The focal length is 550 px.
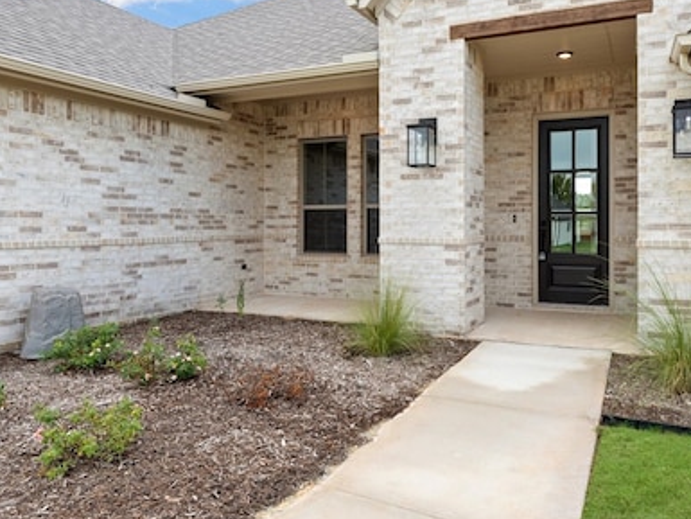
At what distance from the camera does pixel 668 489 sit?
2.84 meters

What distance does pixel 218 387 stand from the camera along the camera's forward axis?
190 inches

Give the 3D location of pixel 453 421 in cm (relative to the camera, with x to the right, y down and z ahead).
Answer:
(79, 115, 397)

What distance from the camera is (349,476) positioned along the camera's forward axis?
3.23 meters

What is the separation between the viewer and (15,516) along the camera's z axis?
294 cm

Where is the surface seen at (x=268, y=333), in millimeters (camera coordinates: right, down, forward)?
(-915, 879, 6920)

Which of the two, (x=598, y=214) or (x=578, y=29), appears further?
(x=598, y=214)

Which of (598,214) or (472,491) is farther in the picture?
(598,214)

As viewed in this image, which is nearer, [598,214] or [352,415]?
[352,415]

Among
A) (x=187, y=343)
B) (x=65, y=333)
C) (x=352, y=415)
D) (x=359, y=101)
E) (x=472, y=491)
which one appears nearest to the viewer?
(x=472, y=491)

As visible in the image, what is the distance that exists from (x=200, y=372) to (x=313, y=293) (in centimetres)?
450

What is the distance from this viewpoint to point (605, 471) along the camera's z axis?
121 inches

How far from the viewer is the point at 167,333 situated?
23.5 feet

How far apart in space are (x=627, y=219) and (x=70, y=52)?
772cm

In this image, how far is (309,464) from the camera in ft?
11.1

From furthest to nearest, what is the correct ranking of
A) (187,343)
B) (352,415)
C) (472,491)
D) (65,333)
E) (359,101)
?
(359,101) → (65,333) → (187,343) → (352,415) → (472,491)

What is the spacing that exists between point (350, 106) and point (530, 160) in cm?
307

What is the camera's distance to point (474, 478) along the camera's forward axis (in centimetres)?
313

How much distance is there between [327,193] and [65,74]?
13.9 feet

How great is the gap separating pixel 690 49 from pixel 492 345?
3.54m

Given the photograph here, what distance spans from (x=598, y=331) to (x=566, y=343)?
30.9 inches

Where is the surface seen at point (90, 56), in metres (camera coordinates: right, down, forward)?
(-3.41, -2.77, 7.58)

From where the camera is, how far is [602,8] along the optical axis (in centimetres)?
533
